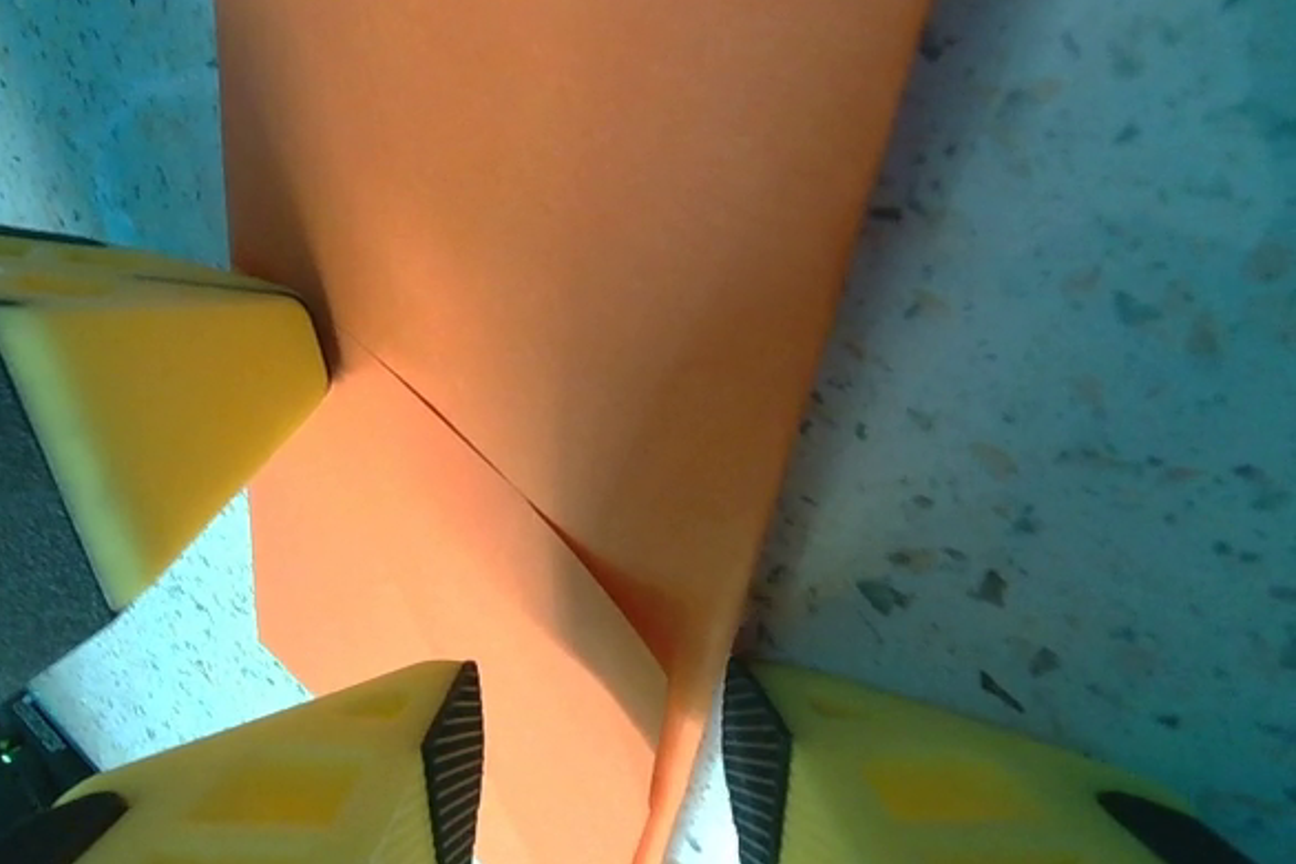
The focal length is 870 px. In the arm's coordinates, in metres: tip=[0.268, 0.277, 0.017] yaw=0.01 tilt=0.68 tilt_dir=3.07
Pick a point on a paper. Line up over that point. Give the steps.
Paper: pixel (569, 175)
Spot straight below the gripper: (645, 665)
Error right in the image ≈ -0.007 m
Error up in the image ≈ 0.054 m
Image right, in the arm's axes = (cos(yaw), sin(yaw)) = (cos(0.01), sin(0.01)) = (1.000, 0.010)
Image up, in the arm's axes = (-sin(yaw), cos(yaw)) = (-0.010, 1.000)
Move = error right · image right + error up · image up = -0.007 · (1.000, 0.010) + 0.054 · (-0.010, 1.000) = (-0.008, 0.054) m
Goal = tip + move = (0.268, 0.277) + (-0.008, 0.054) = (0.260, 0.331) m
Length of the move = √((-0.008)² + 0.054²) = 0.055 m
Lined up before the move (within 0.02 m)? 0.055 ≥ 0.02, so no
